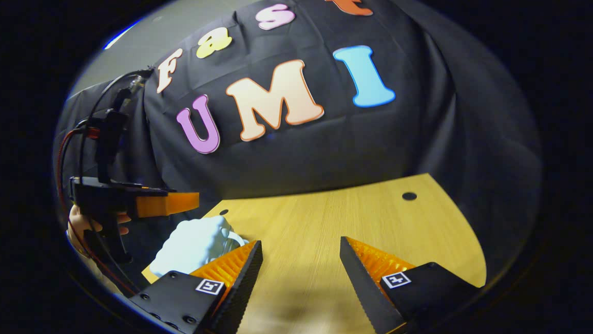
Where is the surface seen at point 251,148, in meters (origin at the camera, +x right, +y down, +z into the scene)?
(-0.192, -0.089, 0.676)

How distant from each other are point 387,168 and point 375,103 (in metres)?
0.293

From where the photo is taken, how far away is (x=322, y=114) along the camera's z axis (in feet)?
1.848

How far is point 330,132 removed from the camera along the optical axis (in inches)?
22.93

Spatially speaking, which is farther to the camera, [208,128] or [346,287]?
[208,128]

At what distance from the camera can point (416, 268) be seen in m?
0.062

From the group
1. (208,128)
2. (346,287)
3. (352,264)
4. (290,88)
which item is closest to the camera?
(352,264)

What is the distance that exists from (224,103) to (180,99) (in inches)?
12.33

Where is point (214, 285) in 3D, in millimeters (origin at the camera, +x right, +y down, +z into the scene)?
(-47, 75, 59)

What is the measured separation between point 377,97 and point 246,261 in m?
0.626

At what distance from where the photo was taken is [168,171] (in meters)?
0.848

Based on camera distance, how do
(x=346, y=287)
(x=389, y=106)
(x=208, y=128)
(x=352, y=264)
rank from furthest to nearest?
(x=208, y=128), (x=389, y=106), (x=346, y=287), (x=352, y=264)

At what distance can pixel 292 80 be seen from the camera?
539 millimetres

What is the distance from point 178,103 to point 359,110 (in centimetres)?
87.5

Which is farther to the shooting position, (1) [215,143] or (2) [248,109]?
(1) [215,143]

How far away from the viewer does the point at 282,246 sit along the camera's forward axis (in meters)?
0.441

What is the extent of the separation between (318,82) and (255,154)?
418 mm

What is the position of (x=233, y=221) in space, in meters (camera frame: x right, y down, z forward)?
(-0.276, 0.267, 0.647)

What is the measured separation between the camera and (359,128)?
551 mm

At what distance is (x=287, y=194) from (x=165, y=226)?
2.829 ft

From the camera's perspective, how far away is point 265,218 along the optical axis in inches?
24.11

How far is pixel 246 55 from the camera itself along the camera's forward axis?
526 mm

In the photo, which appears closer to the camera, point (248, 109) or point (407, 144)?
point (407, 144)
